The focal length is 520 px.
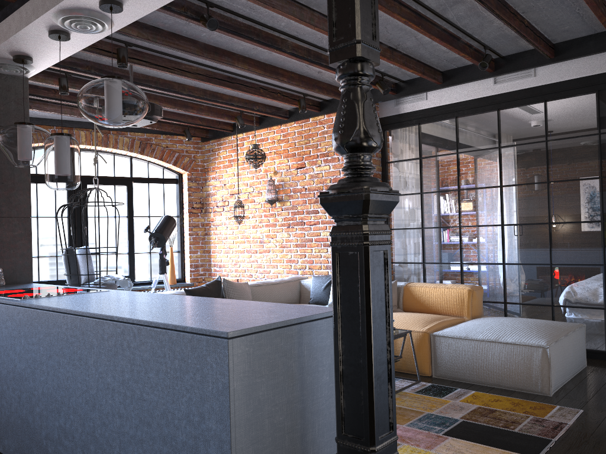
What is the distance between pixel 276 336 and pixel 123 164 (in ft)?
145

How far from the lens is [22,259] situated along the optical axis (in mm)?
3951

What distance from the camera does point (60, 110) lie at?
233 inches

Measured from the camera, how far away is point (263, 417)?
171cm

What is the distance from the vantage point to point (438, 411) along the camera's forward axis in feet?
10.8

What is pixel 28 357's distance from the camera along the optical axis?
8.46 feet

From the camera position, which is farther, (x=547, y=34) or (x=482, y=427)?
(x=547, y=34)

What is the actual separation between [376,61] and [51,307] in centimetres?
180

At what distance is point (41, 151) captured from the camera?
3.54 metres

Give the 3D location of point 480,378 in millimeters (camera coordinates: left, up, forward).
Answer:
(-1305, -1084, 3850)

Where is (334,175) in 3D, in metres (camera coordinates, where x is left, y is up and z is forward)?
(-0.36, 0.64, 6.13)

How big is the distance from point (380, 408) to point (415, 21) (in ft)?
9.69

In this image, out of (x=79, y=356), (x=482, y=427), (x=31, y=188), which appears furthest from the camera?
(x=31, y=188)

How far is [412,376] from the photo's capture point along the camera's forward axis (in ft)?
13.7

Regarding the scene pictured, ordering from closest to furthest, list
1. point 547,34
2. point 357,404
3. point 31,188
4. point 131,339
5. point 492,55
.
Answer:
point 357,404 → point 131,339 → point 547,34 → point 492,55 → point 31,188

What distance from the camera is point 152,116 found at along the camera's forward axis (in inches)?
177

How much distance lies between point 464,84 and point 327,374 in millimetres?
4146

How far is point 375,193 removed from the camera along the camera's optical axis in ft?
5.28

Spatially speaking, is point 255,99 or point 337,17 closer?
point 337,17

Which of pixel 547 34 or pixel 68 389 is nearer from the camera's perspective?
pixel 68 389

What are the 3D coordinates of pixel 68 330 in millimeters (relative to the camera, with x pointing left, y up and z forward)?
(1024, -437, 2295)

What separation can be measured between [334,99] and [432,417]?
3927 millimetres

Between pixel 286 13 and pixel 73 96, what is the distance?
3.09 metres
